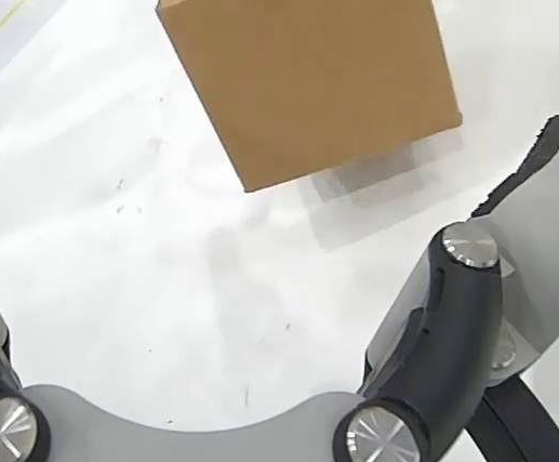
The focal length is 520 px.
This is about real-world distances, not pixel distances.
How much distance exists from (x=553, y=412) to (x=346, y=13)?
0.413ft

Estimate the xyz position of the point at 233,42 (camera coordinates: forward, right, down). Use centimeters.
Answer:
(15.3, -1.6, -5.6)

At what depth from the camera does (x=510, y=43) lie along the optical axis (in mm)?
219

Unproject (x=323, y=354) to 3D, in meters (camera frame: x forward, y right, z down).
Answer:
(0.211, 0.013, 0.044)

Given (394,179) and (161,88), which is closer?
(394,179)

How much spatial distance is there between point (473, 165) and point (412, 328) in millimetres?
145

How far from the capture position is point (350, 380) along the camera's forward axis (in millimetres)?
202

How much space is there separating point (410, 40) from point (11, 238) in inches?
13.32

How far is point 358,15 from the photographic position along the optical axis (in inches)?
5.83

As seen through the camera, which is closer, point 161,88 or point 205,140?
point 205,140

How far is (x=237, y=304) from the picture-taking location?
243 mm

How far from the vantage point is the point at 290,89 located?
0.164 m

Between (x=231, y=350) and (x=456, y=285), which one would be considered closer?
(x=456, y=285)

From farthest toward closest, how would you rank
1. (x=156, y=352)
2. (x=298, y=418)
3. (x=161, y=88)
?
1. (x=161, y=88)
2. (x=156, y=352)
3. (x=298, y=418)

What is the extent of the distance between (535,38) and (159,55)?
272mm

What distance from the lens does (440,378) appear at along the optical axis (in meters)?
0.073

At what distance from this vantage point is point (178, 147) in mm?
318

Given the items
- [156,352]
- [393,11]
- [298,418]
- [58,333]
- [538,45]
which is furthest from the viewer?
[58,333]

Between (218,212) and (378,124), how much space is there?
12.1 centimetres

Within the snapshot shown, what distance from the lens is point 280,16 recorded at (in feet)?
0.484

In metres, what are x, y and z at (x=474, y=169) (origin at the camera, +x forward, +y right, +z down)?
(0.207, 0.072, -0.022)

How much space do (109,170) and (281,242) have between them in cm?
16.4

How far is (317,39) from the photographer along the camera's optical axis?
153 mm
